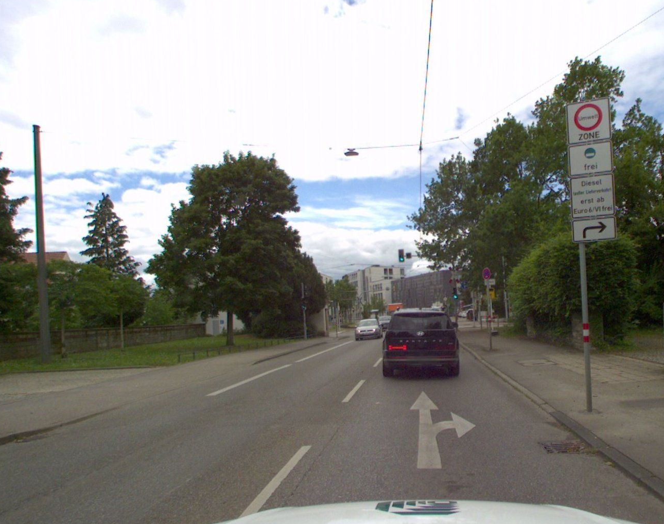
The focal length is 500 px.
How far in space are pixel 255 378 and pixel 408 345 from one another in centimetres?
517

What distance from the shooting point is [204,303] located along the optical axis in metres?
30.0

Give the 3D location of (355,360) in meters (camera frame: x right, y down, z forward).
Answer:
(0.90, 3.38, 17.19)

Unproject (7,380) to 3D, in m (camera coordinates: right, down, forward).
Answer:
(-10.57, 4.01, 18.27)

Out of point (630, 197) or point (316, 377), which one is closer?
point (316, 377)

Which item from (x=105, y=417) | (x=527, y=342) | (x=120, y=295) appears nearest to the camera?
(x=105, y=417)

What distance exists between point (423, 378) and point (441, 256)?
908 inches

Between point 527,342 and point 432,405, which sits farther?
point 527,342

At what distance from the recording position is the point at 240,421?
757cm

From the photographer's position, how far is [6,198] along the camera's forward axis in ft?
78.7

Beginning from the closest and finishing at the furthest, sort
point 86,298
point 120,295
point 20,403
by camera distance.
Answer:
point 20,403
point 86,298
point 120,295

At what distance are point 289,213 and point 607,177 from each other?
1022 inches

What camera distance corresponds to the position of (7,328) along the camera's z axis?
24578 mm

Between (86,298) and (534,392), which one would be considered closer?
(534,392)

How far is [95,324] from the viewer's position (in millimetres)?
33627

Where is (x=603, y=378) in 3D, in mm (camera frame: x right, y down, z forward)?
(5572, 2325, 9330)

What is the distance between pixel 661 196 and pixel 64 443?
863 inches

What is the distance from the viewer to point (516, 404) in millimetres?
7643

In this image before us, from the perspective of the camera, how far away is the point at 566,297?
583 inches

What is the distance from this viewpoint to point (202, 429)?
23.8ft

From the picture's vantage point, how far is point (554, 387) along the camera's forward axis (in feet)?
28.4

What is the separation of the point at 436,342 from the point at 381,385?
1.59m

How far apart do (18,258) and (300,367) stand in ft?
52.6
